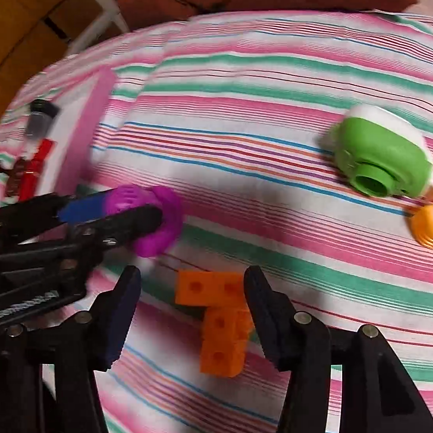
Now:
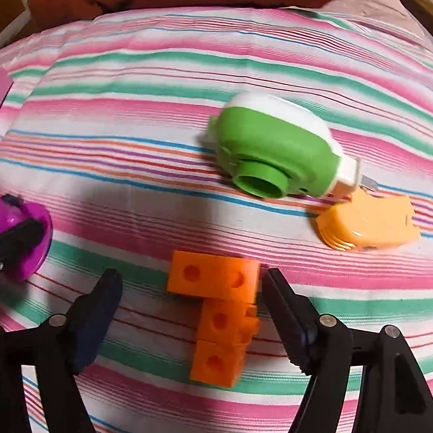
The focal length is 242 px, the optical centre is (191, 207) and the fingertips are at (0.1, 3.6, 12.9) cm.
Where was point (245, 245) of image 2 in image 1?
[355, 237]
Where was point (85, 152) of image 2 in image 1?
[212, 145]
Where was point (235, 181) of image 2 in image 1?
[351, 181]
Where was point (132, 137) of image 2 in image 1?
[256, 135]
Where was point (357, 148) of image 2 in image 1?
out of view
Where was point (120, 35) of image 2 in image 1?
[225, 37]
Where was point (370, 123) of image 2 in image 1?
out of view
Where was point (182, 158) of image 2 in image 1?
[304, 157]
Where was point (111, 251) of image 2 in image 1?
[241, 235]
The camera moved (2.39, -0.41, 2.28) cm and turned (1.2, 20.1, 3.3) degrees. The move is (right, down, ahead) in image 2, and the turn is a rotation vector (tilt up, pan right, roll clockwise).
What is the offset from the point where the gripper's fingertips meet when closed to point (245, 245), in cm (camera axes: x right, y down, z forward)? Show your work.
Same point in image 1: (355, 237)
Lens distortion: too large to triangulate
Depth ≈ 12.4 cm
Right of the camera = (x - centre x) × depth / focal length = (245 - 191) × 12.4 / 242 = 2.8 cm
Down from the camera = (y - centre y) × depth / focal length = (245 - 207) × 12.4 / 242 = 1.9 cm
Offset = (right, down, depth) - fingertips = (2.8, 1.9, 12.4) - (0.1, 3.6, 12.9) = (2.7, -1.7, -0.5) cm
Between the fingers? maybe
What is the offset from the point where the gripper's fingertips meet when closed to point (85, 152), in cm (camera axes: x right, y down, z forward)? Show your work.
Same point in image 1: (212, 145)
Lens distortion: too large to triangulate
Depth ≈ 15.5 cm
Right of the camera ≈ -7.4 cm
Down from the camera ≈ -3.9 cm
Offset = (right, down, depth) - fingertips = (-7.4, -3.9, 15.5) - (0.1, 3.6, 12.9) = (-7.5, -7.5, 2.6) cm
Between the fingers? no
